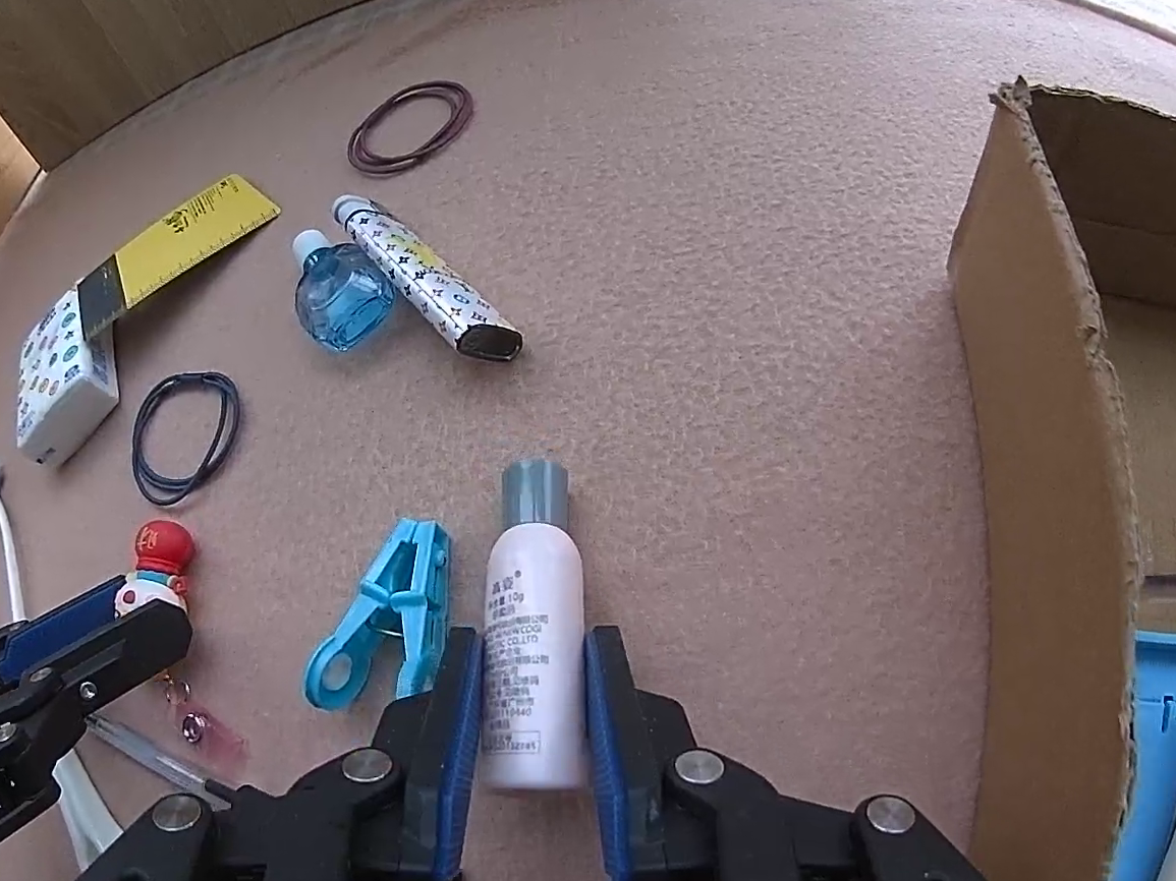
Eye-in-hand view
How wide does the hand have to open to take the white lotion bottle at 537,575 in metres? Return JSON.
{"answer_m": 0.019}
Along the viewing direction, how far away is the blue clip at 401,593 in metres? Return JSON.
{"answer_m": 0.138}
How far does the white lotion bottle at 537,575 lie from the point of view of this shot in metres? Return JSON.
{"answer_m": 0.120}
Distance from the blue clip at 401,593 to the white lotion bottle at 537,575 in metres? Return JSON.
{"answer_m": 0.036}
